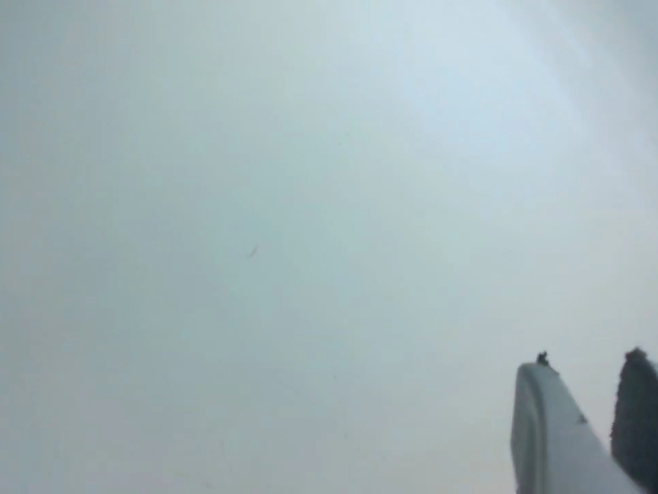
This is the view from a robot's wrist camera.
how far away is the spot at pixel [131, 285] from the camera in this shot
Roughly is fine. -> 29 inches
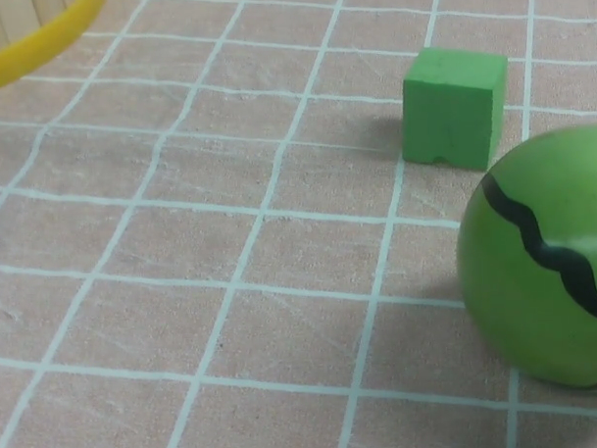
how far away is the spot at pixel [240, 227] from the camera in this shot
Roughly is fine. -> 13 inches
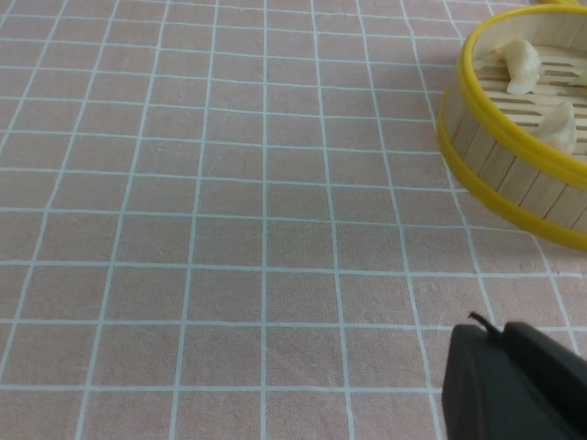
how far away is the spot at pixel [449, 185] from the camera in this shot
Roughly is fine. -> 17 inches
